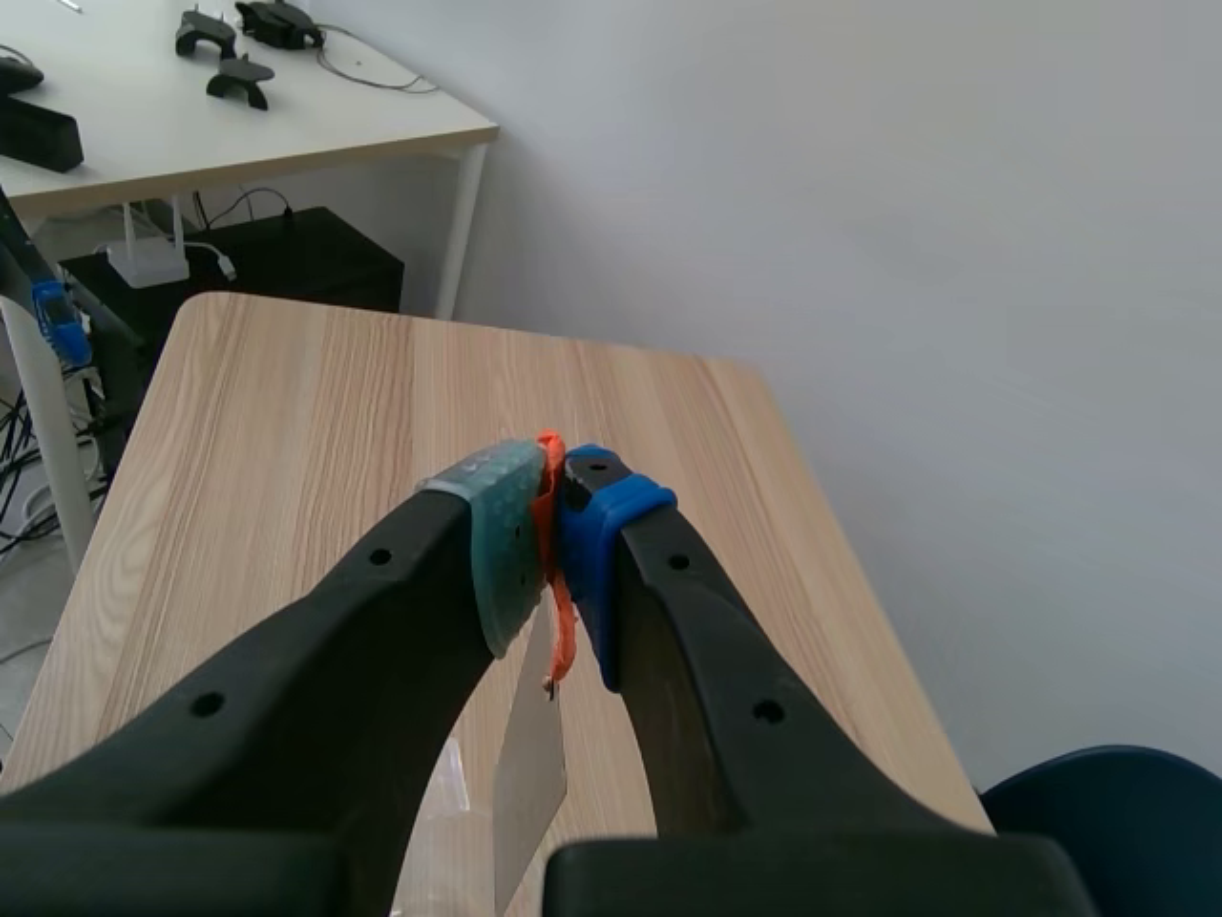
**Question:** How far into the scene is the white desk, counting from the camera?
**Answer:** 865 millimetres

